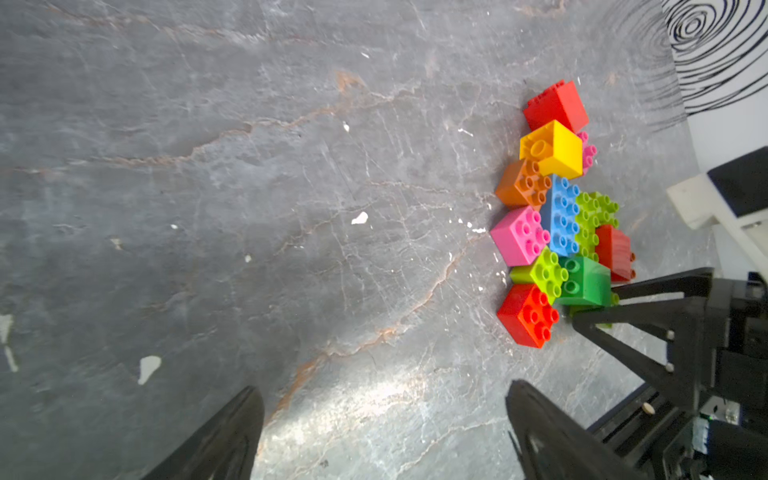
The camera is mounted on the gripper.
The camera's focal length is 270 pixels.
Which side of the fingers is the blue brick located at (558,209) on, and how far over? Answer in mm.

Looks like 145mm to the right.

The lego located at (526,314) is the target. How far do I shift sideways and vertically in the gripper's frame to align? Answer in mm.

You'd move 104mm to the right and 43mm down.

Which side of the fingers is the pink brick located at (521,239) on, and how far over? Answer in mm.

Looks like 104mm to the right.

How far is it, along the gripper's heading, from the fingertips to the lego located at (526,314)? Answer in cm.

8.8cm in the pointing direction.

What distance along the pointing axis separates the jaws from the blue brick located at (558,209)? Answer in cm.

About 14.6cm, forward only.

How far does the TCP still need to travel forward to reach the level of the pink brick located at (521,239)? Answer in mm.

That'd be 117mm.

